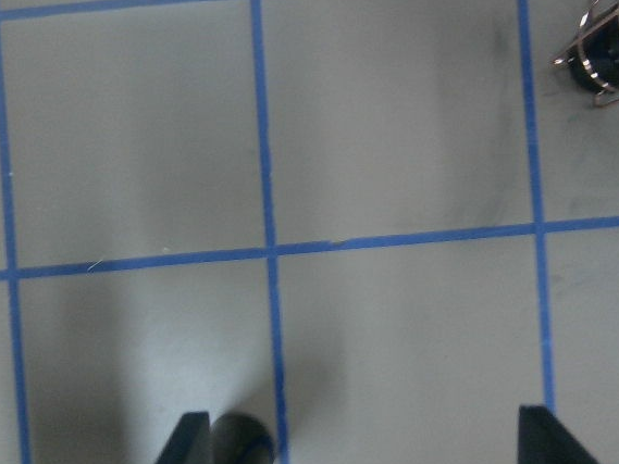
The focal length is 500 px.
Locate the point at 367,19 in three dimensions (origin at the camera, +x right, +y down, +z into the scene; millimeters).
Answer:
(52, -194, 455)

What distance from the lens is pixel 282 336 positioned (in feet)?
1.515

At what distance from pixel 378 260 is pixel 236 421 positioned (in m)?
0.193

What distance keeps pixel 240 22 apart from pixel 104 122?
155mm

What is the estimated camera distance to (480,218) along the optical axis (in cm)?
45.2

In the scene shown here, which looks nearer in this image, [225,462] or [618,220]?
[225,462]

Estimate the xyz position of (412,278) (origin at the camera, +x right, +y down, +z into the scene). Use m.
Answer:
(0.094, 0.043, 0.455)

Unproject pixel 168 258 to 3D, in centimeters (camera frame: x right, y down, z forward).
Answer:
(-12.9, 2.4, 46.6)

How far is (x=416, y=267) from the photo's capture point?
0.455 m

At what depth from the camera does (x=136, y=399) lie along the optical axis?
469 millimetres

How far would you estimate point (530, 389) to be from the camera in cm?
45.1

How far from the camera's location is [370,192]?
0.457 metres

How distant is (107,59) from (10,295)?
0.773 ft

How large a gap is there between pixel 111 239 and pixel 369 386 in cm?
27.2

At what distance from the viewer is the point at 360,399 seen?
1.504 ft

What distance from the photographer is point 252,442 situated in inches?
16.75

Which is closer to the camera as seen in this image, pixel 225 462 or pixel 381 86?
pixel 225 462

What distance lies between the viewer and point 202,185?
1.522ft

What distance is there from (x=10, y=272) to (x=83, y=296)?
2.83 inches

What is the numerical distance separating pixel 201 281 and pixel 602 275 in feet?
1.197

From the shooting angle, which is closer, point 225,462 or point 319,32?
point 225,462
